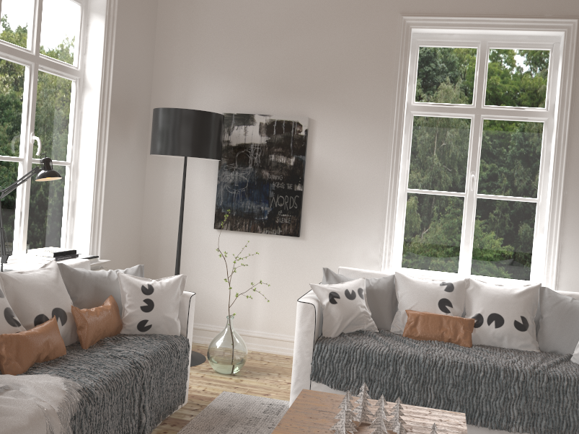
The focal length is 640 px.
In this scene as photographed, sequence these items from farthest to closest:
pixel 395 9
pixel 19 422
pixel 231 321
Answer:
pixel 395 9 → pixel 231 321 → pixel 19 422

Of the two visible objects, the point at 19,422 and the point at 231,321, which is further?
the point at 231,321

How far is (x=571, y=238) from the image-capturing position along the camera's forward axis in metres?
4.43

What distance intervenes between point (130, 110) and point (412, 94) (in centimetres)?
214

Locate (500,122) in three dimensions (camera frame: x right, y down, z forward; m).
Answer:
(1.56, -0.70, 4.71)

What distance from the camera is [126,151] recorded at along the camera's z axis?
189 inches

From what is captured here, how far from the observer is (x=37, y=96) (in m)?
4.03

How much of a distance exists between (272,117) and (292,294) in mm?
1355

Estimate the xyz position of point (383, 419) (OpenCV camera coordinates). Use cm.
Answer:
(38, 82, 260)

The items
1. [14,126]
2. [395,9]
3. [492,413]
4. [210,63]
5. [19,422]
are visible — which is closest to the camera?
[19,422]

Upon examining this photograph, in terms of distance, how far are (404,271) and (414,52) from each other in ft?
5.46

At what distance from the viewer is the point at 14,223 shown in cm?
393

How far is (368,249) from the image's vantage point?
476cm

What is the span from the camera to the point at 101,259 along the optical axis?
15.0 feet

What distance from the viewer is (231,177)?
4.94 metres

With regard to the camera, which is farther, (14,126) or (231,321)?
(231,321)

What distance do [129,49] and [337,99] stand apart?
1587 mm

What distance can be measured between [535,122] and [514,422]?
2248 mm

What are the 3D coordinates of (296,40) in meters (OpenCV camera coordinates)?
(0.06, -1.34, 4.83)

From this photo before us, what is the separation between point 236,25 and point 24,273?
266 centimetres

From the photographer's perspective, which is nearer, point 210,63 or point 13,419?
point 13,419

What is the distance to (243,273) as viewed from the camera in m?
4.98

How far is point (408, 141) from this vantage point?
484 centimetres
